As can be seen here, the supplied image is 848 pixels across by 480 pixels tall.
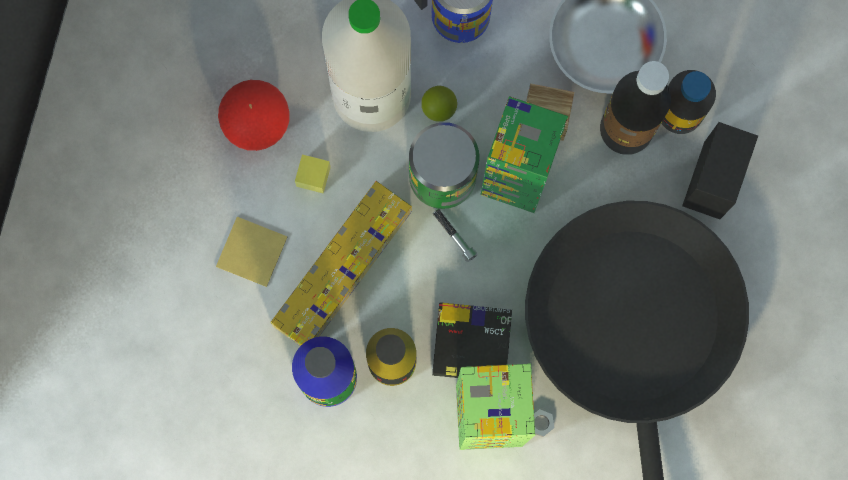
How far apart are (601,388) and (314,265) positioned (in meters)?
0.34

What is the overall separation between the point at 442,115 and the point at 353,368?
31.3 centimetres

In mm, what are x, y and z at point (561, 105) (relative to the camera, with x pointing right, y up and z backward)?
(149, 146, -1979)

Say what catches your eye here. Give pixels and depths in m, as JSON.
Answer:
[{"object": "bottle", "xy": [324, 371], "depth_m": 1.804}, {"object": "box", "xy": [522, 154], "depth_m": 1.821}]

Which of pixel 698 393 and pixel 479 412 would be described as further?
pixel 698 393

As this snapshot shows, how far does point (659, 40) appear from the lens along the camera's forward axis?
2.02 meters

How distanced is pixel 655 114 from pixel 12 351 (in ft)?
2.42

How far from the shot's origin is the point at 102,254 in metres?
2.00

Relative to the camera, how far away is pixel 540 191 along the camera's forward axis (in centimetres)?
189.0

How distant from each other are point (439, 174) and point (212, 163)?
275mm

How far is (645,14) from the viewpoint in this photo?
80.12 inches

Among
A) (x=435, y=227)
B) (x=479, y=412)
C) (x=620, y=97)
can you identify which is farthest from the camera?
(x=435, y=227)

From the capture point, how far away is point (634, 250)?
78.84 inches

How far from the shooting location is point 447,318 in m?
1.97

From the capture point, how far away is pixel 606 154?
2024 millimetres

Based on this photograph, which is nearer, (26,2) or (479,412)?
(479,412)

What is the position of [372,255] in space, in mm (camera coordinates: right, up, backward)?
(-55, -17, -1967)

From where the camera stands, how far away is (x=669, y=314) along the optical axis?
1991mm
